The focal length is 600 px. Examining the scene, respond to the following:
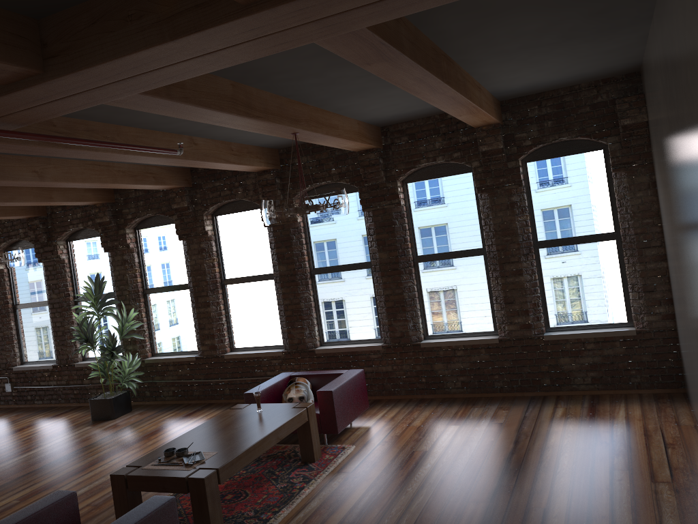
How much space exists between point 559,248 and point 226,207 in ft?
14.9

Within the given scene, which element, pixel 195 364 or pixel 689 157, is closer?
pixel 689 157

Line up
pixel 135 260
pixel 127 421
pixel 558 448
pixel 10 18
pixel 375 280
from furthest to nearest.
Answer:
pixel 135 260 → pixel 127 421 → pixel 375 280 → pixel 558 448 → pixel 10 18

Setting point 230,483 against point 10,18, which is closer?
point 10,18

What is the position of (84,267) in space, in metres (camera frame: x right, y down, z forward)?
(-4.31, 0.55, 9.86)

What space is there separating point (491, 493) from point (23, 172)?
17.6ft

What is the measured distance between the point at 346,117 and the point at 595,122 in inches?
105

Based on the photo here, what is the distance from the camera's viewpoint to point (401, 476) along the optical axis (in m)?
5.20

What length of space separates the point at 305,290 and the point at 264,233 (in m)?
1.04

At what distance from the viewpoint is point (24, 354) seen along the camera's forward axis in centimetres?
1049

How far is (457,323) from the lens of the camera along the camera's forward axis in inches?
292

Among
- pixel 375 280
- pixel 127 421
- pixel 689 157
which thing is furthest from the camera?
pixel 127 421

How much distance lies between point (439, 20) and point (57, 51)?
88.1 inches

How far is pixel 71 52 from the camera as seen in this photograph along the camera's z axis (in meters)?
2.92

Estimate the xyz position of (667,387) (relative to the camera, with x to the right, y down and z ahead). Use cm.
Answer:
(337, 162, 639)

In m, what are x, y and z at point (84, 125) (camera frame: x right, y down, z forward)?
(-2.22, -0.91, 5.07)

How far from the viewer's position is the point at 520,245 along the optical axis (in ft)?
22.7

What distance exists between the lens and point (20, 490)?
6.18 m

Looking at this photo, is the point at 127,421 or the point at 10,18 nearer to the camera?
the point at 10,18

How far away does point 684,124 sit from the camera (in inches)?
142

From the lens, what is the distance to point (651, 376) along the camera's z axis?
6443mm

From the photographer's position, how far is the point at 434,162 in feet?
23.7

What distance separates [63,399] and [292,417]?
621 centimetres
